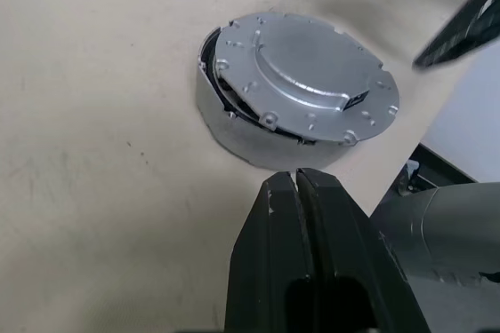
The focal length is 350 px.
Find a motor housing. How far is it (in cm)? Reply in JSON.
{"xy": [236, 124], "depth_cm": 14.8}
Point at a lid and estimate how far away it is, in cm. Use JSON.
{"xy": [302, 79], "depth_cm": 14.8}
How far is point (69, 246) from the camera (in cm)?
12.6
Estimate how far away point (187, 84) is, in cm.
18.3
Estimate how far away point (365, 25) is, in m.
0.256
